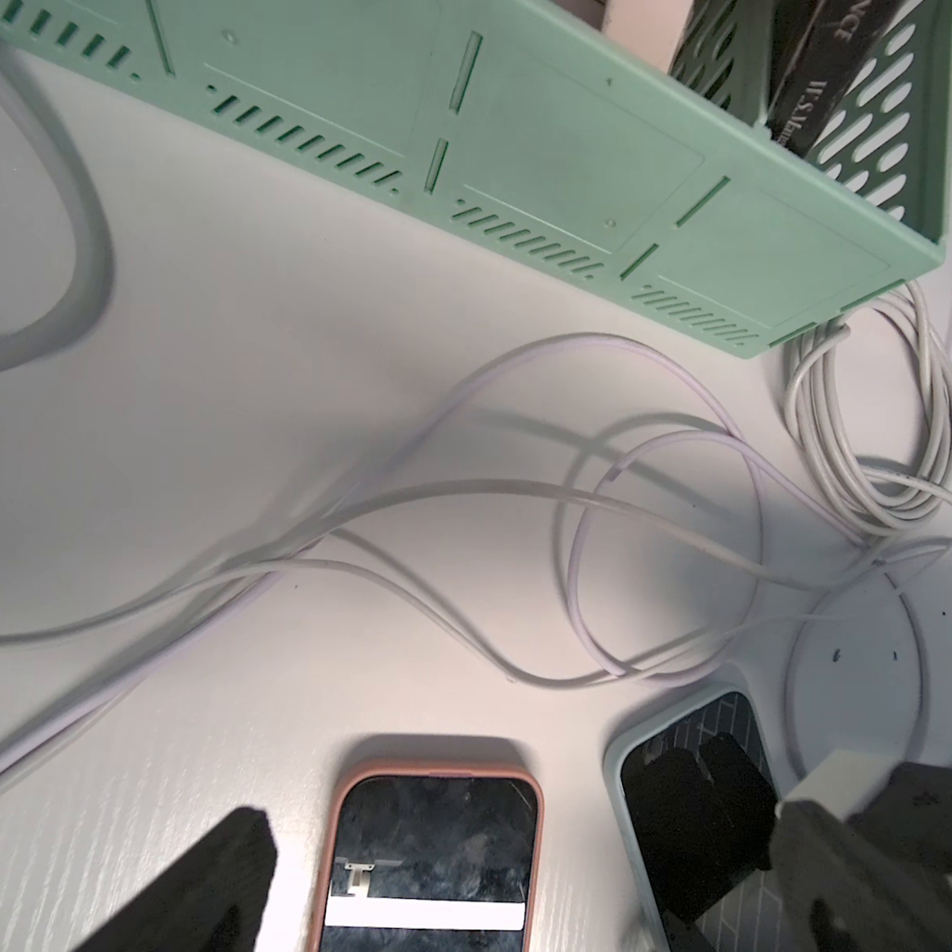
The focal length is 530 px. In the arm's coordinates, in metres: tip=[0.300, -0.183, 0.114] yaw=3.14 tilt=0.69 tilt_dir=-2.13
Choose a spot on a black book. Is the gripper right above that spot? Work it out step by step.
Black book: pixel (834, 44)
Where the gripper would land: (410, 687)
Offset right in the image ≈ 0.073 m
Offset up in the image ≈ 0.152 m
Image right, in the arm's axes = (cos(yaw), sin(yaw)) = (cos(3.14), sin(3.14)) = (-1.000, 0.002)
Image up, in the arm's axes = (-sin(yaw), cos(yaw)) = (-0.002, -1.000)
Move = offset right × image right + offset up × image up = 0.073 × (-1.000, 0.002) + 0.152 × (-0.002, -1.000) = (-0.073, -0.152) m
Goal = tip + move = (0.300, -0.183) + (-0.073, -0.152) = (0.227, -0.335) m
Distance to move = √((-0.073)² + (-0.152)²) = 0.169 m
Lined up (within 0.02 m)? 0.169 ≥ 0.02, so no
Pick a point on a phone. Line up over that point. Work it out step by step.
Phone: pixel (427, 870)
Where the gripper would land: (410, 687)
Offset right in the image ≈ 0.005 m
Offset up in the image ≈ -0.054 m
Image right, in the arm's axes = (cos(yaw), sin(yaw)) = (cos(3.14), sin(3.14)) = (-1.000, 0.002)
Image up, in the arm's axes = (-sin(yaw), cos(yaw)) = (-0.002, -1.000)
Move = offset right × image right + offset up × image up = 0.005 × (-1.000, 0.002) + (-0.054) × (-0.002, -1.000) = (-0.005, 0.054) m
Goal = tip + move = (0.300, -0.183) + (-0.005, 0.054) = (0.295, -0.129) m
Distance to move = √((-0.005)² + 0.054²) = 0.054 m
Lined up to begin with (within 0.02 m)? 0.054 ≥ 0.02, so no
